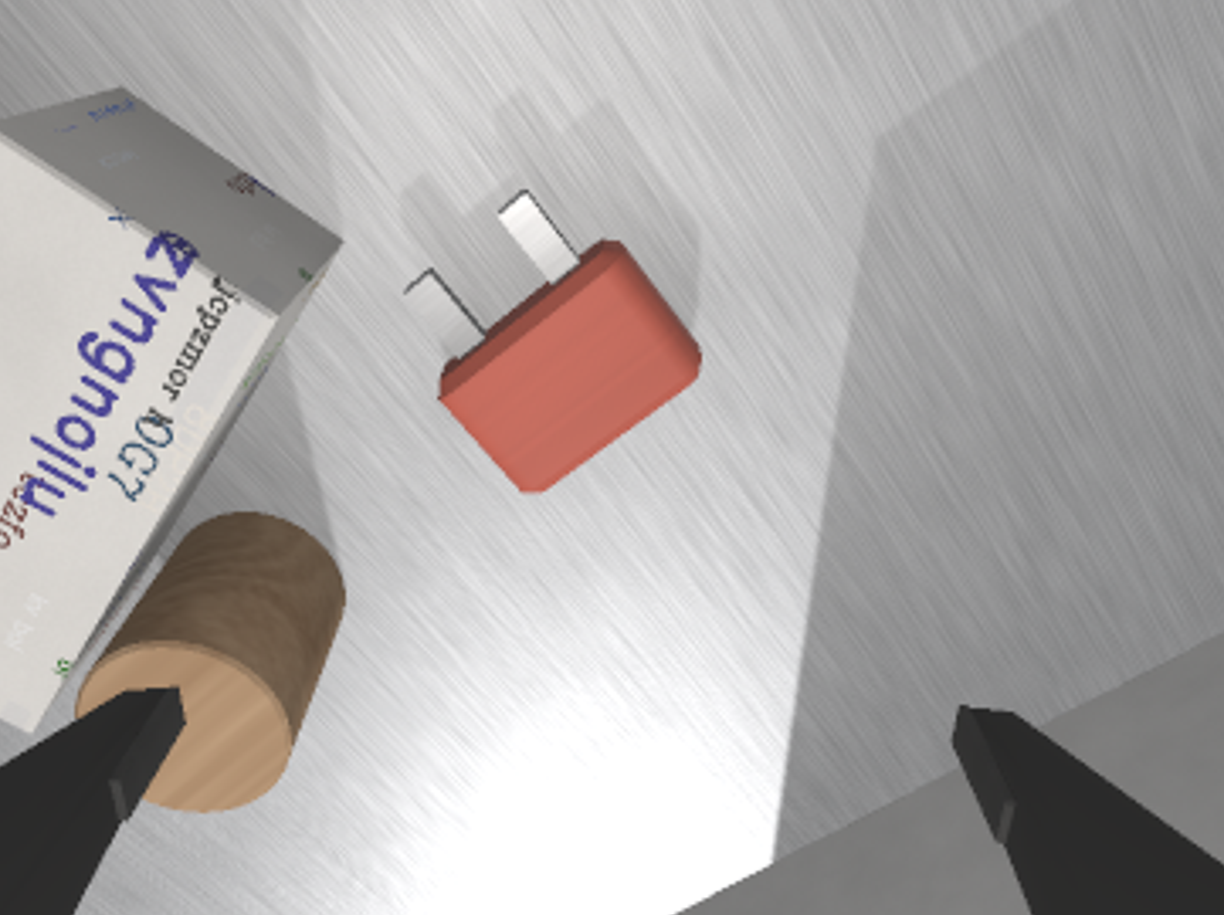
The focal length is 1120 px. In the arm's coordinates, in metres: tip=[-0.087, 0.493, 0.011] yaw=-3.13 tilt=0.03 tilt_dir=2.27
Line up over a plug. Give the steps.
Plug: at (557, 354)
Going straight down, the gripper lands at: (576, 439)
Offset right in the image ≈ -0.004 m
Offset up in the image ≈ 0.016 m
Image right, in the arm's axes = (cos(yaw), sin(yaw)) = (cos(-3.13), sin(-3.13)) = (-1.000, -0.012)
Image up, in the arm's axes = (-sin(yaw), cos(yaw)) = (0.012, -1.000)
Move = offset right × image right + offset up × image up = -0.004 × (-1.000, -0.012) + 0.016 × (0.012, -1.000) = (0.004, -0.016) m
Target = tip + move = (-0.087, 0.493) + (0.004, -0.016) = (-0.083, 0.477) m
Length of the move = √(0.004² + (-0.016)²) = 0.016 m
Already lined up (within 0.02 m)? 0.016 < 0.02, so yes
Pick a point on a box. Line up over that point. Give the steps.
Box: at (52, 398)
Going straight down, the gripper lands at: (576, 439)
Offset right in the image ≈ -0.078 m
Offset up in the image ≈ 0.019 m
Image right, in the arm's axes = (cos(yaw), sin(yaw)) = (cos(-3.13), sin(-3.13)) = (-1.000, -0.012)
Image up, in the arm's axes = (-sin(yaw), cos(yaw)) = (0.012, -1.000)
Move = offset right × image right + offset up × image up = -0.078 × (-1.000, -0.012) + 0.019 × (0.012, -1.000) = (0.078, -0.018) m
Target = tip + move = (-0.087, 0.493) + (0.078, -0.018) = (-0.009, 0.475) m
Length of the move = √(0.078² + (-0.018)²) = 0.080 m
Already lined up (within 0.02 m)? 0.080 ≥ 0.02, so no
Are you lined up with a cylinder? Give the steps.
Cylinder: at (228, 655)
Going straight down, the gripper lands at: (576, 439)
Offset right in the image ≈ -0.058 m
Offset up in the image ≈ -0.026 m
Image right, in the arm's axes = (cos(yaw), sin(yaw)) = (cos(-3.13), sin(-3.13)) = (-1.000, -0.012)
Image up, in the arm's axes = (-sin(yaw), cos(yaw)) = (0.012, -1.000)
Move = offset right × image right + offset up × image up = -0.058 × (-1.000, -0.012) + (-0.026) × (0.012, -1.000) = (0.058, 0.027) m
Target = tip + move = (-0.087, 0.493) + (0.058, 0.027) = (-0.029, 0.520) m
Length of the move = √(0.058² + 0.027²) = 0.064 m
Lined up (within 0.02 m)? 0.064 ≥ 0.02, so no
